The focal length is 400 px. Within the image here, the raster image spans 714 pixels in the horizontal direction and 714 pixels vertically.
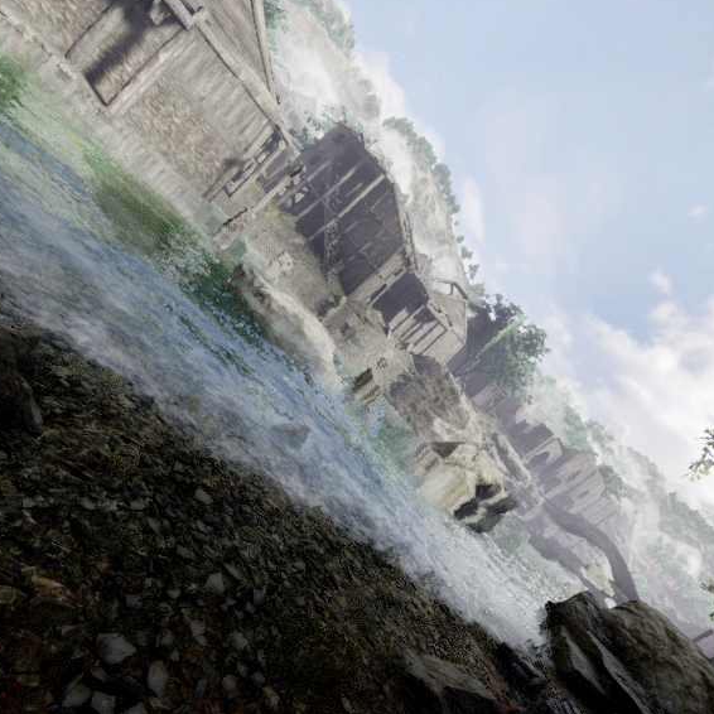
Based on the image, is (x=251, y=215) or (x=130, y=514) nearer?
(x=130, y=514)

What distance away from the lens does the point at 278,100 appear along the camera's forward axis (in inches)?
856

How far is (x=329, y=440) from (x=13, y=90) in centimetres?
1583

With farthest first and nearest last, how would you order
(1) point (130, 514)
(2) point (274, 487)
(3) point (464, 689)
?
(2) point (274, 487), (3) point (464, 689), (1) point (130, 514)

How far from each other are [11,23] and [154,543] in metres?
20.3

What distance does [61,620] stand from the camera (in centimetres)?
259

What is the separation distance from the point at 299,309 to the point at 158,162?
888 cm

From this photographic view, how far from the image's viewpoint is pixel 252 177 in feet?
89.0

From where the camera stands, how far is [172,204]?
19280 millimetres

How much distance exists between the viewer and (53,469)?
3.68 m

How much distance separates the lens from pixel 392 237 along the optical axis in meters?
35.0

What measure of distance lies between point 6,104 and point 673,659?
95.1 feet

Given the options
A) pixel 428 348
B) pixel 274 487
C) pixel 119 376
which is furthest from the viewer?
pixel 428 348

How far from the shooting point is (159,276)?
1258 centimetres

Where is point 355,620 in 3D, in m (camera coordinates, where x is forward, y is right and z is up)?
(5.10, -0.02, -3.43)

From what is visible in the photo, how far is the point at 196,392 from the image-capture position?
817cm

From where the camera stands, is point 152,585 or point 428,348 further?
point 428,348

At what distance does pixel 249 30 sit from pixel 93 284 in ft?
55.2

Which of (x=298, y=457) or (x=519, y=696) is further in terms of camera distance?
(x=298, y=457)

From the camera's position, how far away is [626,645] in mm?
14905

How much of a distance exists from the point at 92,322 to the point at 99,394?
98.9 inches

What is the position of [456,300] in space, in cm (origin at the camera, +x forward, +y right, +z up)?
(4420, 1088, 606)

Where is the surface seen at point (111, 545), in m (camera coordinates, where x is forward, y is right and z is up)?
(3.41, -2.08, -1.61)
